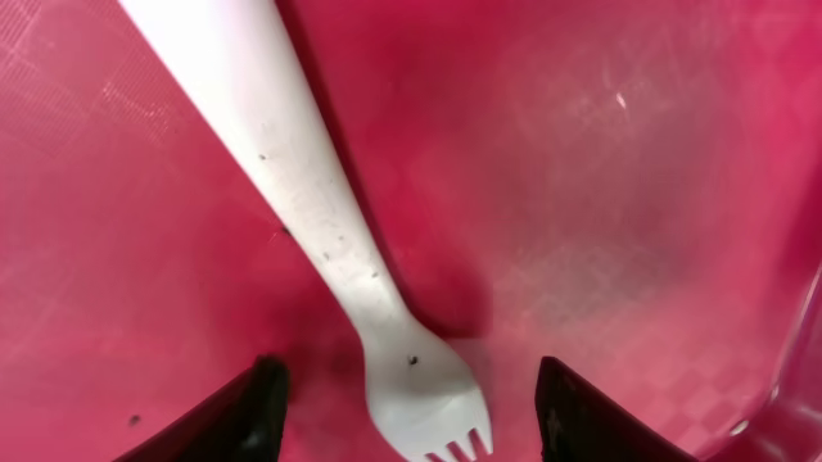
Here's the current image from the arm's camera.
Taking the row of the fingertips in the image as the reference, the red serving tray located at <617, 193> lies above it.
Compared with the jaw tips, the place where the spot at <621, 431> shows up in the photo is lower.
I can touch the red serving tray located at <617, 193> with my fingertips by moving 5.1 centimeters to the right, 3.6 centimeters up and 2.5 centimeters forward.
